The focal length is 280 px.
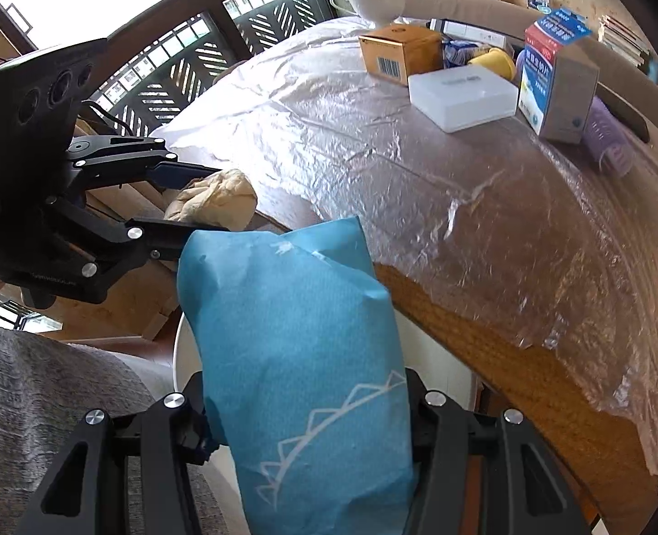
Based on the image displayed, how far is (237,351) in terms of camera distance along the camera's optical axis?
0.081 metres

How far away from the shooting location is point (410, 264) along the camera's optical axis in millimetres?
166

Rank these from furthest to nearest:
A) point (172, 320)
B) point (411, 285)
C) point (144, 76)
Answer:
point (172, 320) > point (144, 76) > point (411, 285)

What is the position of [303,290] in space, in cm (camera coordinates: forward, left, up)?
(8.8, 0.8, -0.7)

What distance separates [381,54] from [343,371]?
0.257 meters

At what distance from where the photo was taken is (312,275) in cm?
9.1

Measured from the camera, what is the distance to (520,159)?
0.174m

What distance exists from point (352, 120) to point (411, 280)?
16.5cm

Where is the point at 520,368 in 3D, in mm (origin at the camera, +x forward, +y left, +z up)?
(122, -108, -54)

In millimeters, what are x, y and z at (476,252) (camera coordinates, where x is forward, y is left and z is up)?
(157, -92, 10)

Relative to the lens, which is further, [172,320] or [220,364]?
[172,320]

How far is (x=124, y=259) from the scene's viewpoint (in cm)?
9.6

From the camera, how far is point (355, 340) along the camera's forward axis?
77 millimetres

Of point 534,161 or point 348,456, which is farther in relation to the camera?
point 534,161

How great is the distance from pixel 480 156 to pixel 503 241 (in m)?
0.077

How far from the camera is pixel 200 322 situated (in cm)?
8.8

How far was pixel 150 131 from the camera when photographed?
0.937 meters

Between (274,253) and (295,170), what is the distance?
15.1 cm

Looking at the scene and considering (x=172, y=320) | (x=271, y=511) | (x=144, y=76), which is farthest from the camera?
(x=172, y=320)

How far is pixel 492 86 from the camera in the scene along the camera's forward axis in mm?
154

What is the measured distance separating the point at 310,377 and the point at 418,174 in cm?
17.0

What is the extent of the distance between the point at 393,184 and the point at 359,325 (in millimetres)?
142

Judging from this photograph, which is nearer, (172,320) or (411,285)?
(411,285)
